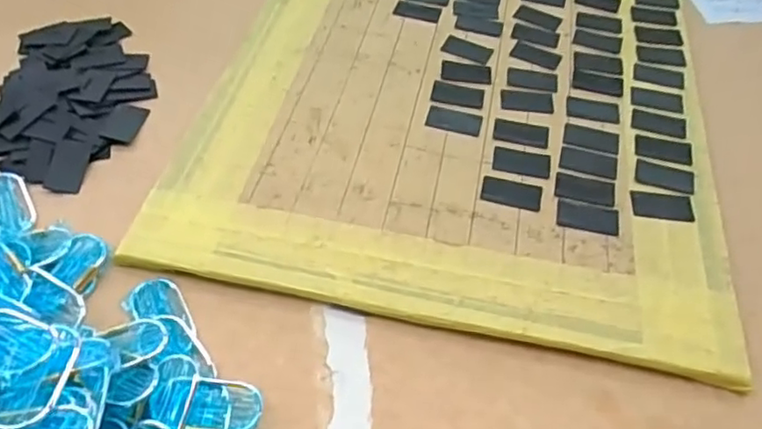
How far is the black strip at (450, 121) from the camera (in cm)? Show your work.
Edges: (427, 115), (480, 127)
Real span: about 4.3 cm
Apparent span = sqrt((480 - 427)^2 + (127 - 115)^2) = 54 px
Focal length: about 640 px
Depth = focal length * real span / apparent span = 640 * 4.3 / 54 = 51.0 cm
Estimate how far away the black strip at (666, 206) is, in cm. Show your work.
Edges: (631, 203), (692, 210)
Real span: about 4.4 cm
Apparent span = sqrt((692 - 631)^2 + (210 - 203)^2) = 61 px
Depth = focal length * real span / apparent span = 640 * 4.4 / 61 = 46.2 cm
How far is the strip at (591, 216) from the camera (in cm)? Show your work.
Edges: (557, 212), (618, 223)
Real span: about 4.4 cm
Apparent span = sqrt((618 - 557)^2 + (223 - 212)^2) = 62 px
Depth = focal length * real span / apparent span = 640 * 4.4 / 62 = 45.4 cm
